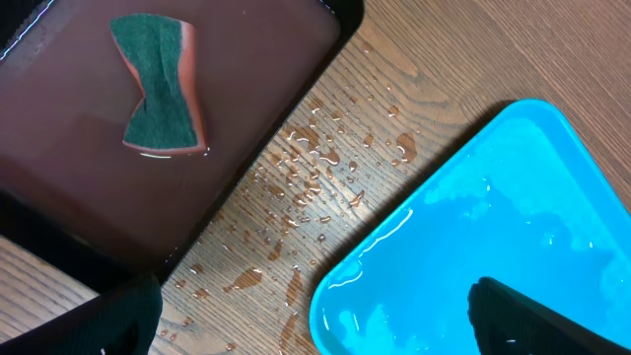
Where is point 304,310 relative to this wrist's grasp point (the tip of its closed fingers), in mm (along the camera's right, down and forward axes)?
(-10, 76, 172)

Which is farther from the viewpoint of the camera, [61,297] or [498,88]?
[498,88]

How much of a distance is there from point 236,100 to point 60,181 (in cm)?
13.7

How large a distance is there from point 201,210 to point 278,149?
7.6cm

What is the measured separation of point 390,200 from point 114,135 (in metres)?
0.22

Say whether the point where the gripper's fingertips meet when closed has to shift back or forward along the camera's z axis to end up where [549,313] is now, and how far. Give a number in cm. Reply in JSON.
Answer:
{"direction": "back", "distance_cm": 2.4}

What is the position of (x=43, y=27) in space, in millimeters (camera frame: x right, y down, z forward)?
(-190, -106, 221)

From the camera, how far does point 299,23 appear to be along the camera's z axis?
0.845ft

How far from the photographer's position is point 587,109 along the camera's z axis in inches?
12.68

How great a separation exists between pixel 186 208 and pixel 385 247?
16.5 centimetres

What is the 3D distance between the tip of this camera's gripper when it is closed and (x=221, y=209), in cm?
16.8

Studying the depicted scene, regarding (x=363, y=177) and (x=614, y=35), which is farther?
(x=614, y=35)

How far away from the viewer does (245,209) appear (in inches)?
10.07

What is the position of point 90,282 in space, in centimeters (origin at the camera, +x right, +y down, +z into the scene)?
(-14.4, 6.6, 20.2)

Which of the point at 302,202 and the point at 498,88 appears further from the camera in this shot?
the point at 498,88

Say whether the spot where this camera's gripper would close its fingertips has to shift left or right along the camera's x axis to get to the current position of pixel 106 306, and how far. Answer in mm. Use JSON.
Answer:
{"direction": "left", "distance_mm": 46}

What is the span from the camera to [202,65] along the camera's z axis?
24.4cm

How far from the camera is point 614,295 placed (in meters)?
0.33

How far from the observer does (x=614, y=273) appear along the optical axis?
32.8 centimetres

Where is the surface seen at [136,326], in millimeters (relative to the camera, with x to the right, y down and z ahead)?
(-47, 39, 83)

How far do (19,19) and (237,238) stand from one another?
8.25 inches

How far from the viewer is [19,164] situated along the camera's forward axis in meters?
0.22

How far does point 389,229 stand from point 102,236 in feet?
0.73

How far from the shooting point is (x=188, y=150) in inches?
8.83

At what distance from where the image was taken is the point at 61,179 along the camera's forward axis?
226 millimetres
